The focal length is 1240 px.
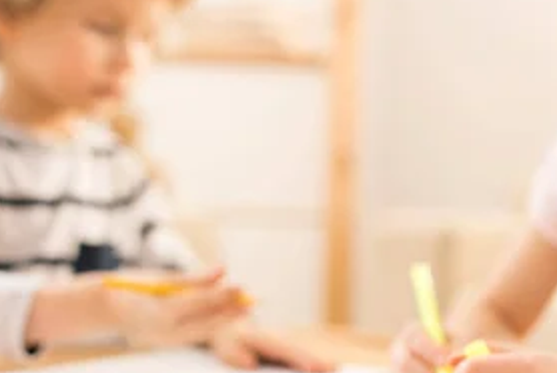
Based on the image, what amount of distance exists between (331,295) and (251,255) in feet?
1.07

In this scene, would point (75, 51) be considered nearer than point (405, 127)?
Yes

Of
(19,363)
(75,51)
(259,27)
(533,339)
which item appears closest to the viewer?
(19,363)

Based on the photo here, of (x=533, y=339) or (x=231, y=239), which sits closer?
(x=533, y=339)

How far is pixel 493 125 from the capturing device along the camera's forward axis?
3.53 metres

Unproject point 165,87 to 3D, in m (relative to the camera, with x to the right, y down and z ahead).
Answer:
(-0.31, -0.27, 3.47)

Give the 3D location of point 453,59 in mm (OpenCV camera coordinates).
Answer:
(508, -369, 3577)

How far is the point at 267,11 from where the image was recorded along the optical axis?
10.1 ft

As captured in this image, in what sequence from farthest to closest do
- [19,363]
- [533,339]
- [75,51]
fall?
[533,339] > [75,51] > [19,363]

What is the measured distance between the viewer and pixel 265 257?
346 cm

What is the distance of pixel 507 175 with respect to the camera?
353 centimetres

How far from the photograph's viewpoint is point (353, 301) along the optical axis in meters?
3.39

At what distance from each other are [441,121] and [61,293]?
264cm

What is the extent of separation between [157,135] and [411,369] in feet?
8.86

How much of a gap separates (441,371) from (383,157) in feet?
9.46

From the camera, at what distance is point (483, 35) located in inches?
139

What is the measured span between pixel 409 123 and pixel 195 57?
2.64 ft

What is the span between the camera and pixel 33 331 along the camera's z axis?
3.52ft

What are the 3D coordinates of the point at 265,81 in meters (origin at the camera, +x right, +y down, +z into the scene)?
(-0.04, -0.29, 3.46)

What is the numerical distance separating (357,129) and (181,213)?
1.00m

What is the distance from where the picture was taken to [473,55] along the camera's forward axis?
355 cm

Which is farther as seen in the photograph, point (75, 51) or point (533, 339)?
point (533, 339)

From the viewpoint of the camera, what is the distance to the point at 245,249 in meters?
3.49
